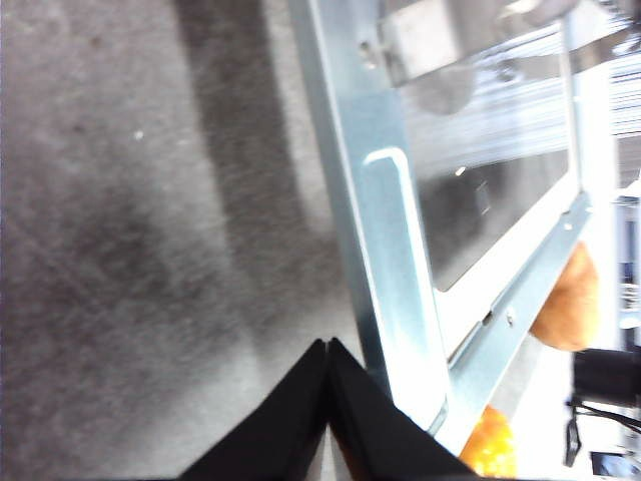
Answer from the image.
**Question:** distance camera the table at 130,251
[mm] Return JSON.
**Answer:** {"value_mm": 107}

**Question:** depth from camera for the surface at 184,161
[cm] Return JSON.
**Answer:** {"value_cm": 11.9}

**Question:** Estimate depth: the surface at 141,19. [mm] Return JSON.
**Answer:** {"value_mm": 109}

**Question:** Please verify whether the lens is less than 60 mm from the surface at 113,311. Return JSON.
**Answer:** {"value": false}

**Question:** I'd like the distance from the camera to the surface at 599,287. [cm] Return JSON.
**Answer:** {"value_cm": 32.1}

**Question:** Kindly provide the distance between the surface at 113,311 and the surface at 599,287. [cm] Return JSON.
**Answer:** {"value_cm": 32.4}

